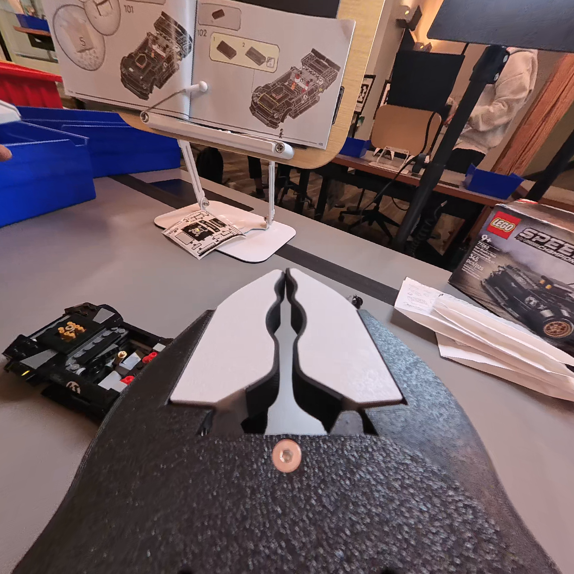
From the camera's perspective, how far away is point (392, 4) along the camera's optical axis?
123.63 inches

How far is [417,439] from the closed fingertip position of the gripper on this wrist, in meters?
0.103

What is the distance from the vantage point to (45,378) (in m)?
0.183

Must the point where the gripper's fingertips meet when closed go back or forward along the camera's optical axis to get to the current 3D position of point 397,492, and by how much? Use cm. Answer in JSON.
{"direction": "back", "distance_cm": 10.0}

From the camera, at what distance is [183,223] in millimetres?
410

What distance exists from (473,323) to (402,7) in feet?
17.021

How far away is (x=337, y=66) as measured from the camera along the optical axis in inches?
10.91

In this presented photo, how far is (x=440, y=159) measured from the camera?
412 millimetres

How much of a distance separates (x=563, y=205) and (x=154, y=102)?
64.02 inches

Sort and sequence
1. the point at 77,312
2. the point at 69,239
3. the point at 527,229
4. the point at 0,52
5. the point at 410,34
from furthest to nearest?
the point at 410,34
the point at 0,52
the point at 69,239
the point at 527,229
the point at 77,312

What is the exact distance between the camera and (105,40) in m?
0.296

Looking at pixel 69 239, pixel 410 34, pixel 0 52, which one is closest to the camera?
pixel 69 239

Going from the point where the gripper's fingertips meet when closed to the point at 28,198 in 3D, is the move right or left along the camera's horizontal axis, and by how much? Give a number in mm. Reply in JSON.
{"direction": "left", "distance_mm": 384}

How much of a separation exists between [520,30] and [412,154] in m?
1.332

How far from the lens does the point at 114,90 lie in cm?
31.8

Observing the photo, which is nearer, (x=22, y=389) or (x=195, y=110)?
(x=22, y=389)

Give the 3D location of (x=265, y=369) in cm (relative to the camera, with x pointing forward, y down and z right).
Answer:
(7.2, 2.5, -0.7)

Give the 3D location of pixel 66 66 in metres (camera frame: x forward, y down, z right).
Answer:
(0.313, -0.286, -0.287)

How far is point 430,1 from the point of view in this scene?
14.022 feet

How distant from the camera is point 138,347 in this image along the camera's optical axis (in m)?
0.220

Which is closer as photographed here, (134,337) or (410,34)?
(134,337)

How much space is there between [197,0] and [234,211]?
28.9cm

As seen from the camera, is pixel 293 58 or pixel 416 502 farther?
pixel 293 58

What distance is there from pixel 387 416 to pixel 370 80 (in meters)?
3.045

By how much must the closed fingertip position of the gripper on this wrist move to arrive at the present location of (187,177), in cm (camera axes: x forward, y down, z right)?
(52.1, -29.5, -27.4)

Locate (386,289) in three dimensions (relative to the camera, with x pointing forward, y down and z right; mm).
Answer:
(376, 4, 155)

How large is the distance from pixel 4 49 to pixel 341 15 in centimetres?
503.2
